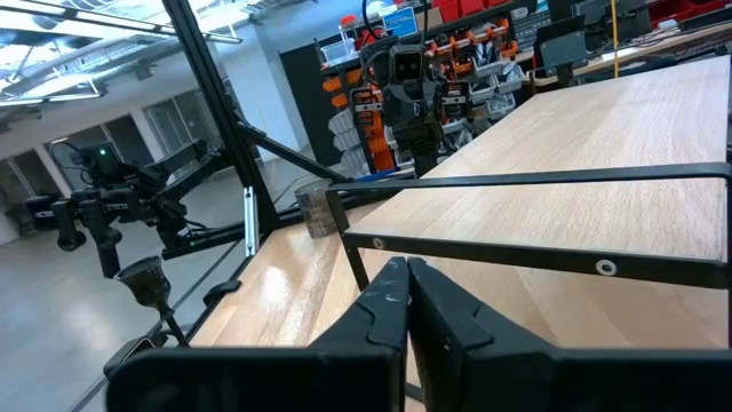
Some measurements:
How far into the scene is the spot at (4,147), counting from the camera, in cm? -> About 386.8 centimeters
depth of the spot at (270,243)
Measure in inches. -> About 29.7 inches
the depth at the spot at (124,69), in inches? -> About 166.3 inches
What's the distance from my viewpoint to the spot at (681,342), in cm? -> About 26.6 centimeters
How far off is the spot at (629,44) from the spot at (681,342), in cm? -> About 276.4 centimeters
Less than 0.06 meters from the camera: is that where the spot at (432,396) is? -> No
